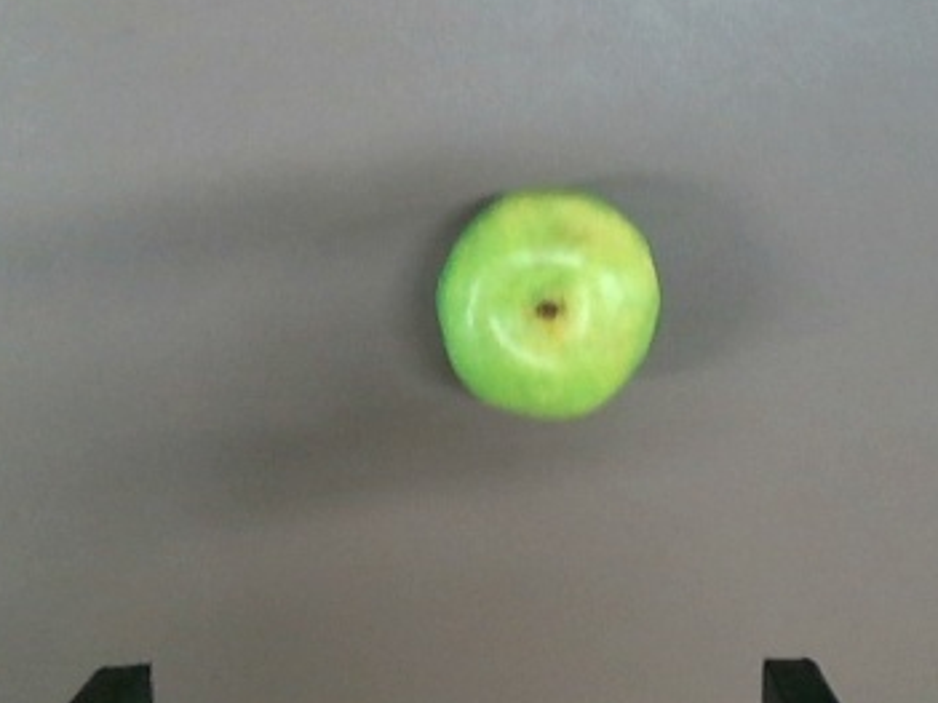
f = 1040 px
the apple at (549, 284) L/R = right
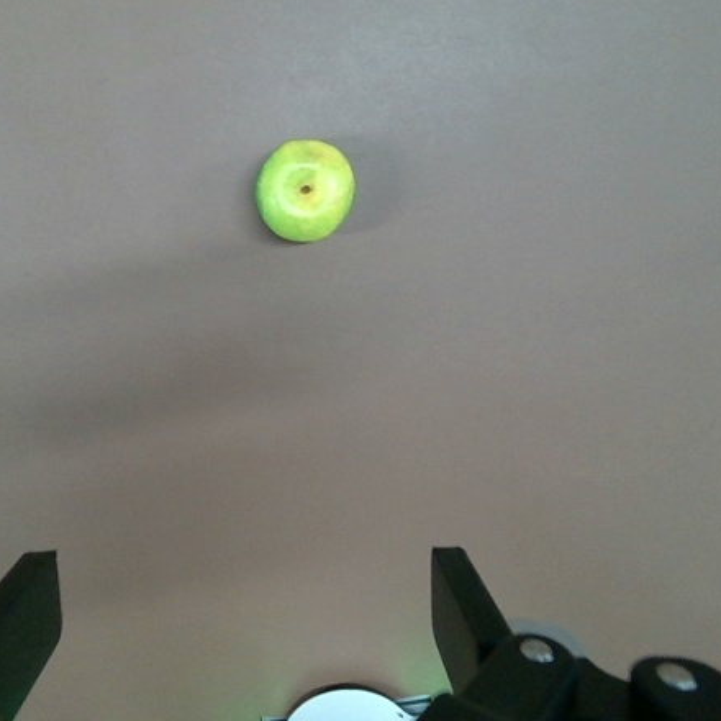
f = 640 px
the apple at (307, 181) L/R = right
